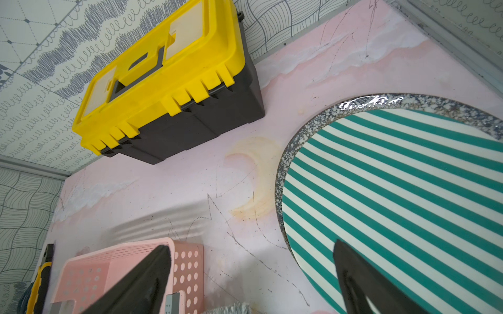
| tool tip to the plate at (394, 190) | 8.6 in |
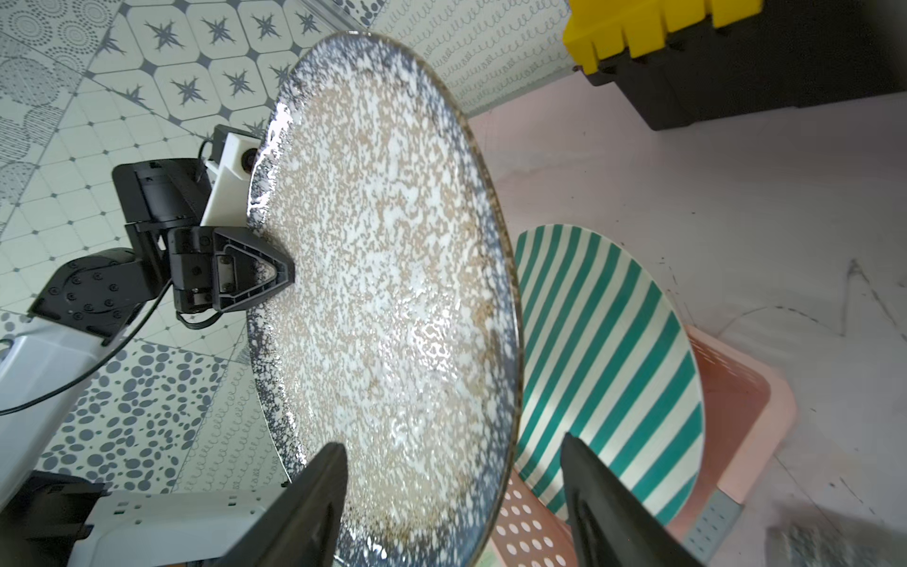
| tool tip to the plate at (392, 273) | 3.3 in |
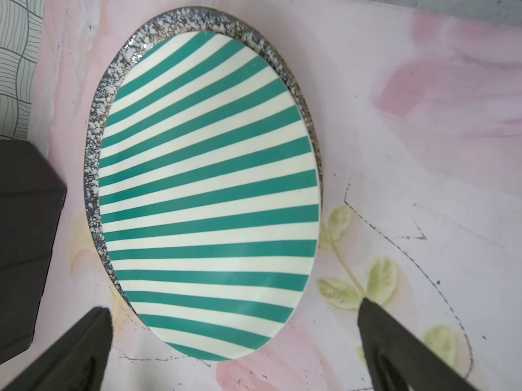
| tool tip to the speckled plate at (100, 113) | 10.8 in |
